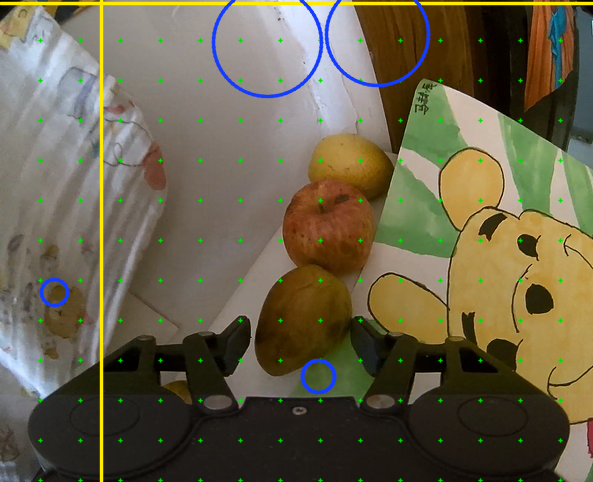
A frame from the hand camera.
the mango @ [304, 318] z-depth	142 millimetres
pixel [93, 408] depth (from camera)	43 millimetres
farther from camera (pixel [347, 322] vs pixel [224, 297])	pixel [224, 297]
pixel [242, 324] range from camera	120 millimetres
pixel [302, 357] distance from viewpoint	146 millimetres
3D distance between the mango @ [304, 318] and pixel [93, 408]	111 millimetres
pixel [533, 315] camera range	131 millimetres
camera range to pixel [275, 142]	214 millimetres
